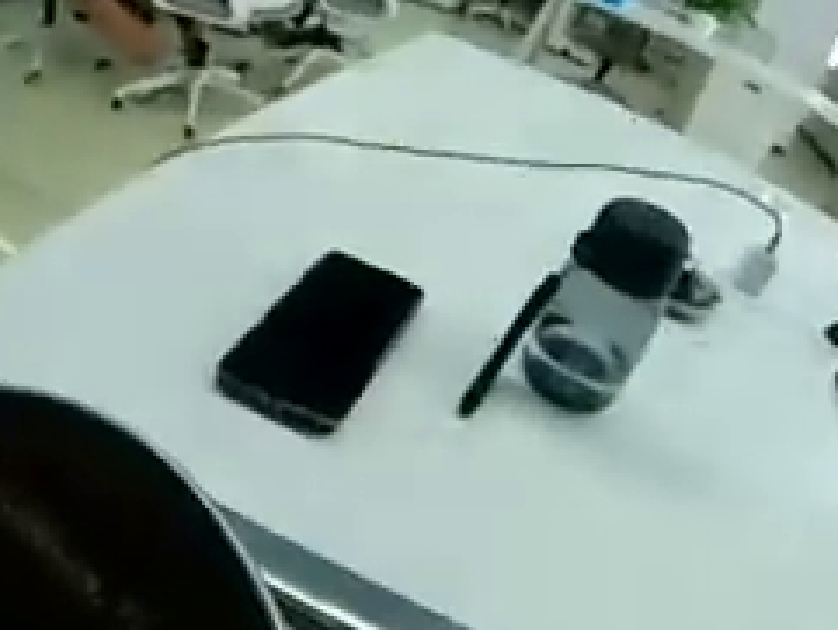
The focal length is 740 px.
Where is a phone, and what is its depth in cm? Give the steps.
Location: (321, 342)
Edge pixels: (272, 310), (372, 373)
Size in pixels = √((372 - 272)² + (373 - 310)²) = 118 px
True size ≈ 7.3 cm
Distance = focal length · true size / size in pixels = 740 · 7.3 / 118 = 45.8 cm
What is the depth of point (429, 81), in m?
0.90
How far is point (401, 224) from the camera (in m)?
0.57
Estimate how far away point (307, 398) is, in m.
0.39
